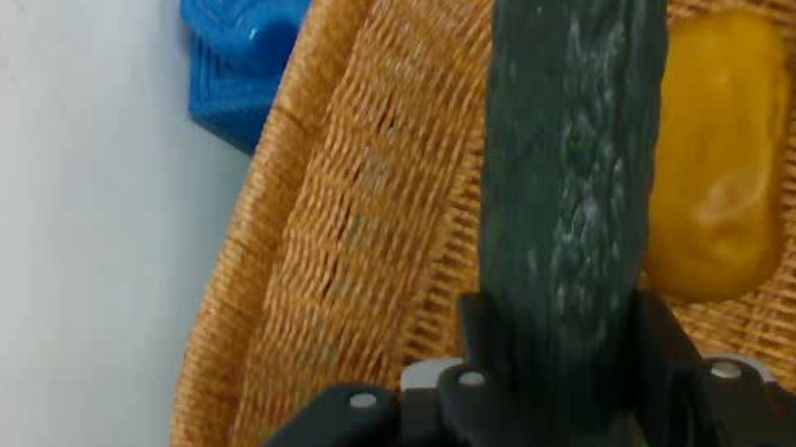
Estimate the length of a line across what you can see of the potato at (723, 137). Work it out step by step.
Real size ≈ 9.4 cm
Opposite edges: (710, 301), (733, 12)
Size in pixels = √((733 − 710)² + (301 − 12)²) = 290 px
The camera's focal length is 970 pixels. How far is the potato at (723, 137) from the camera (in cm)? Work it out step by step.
Distance = focal length × real size ÷ size in pixels = 970 × 9.4 ÷ 290 = 31.4 cm
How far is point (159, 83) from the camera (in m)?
0.557
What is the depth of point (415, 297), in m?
0.379
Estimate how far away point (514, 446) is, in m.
0.123
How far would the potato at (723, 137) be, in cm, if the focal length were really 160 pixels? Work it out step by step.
Distance = focal length × real size ÷ size in pixels = 160 × 9.4 ÷ 290 = 5.2 cm
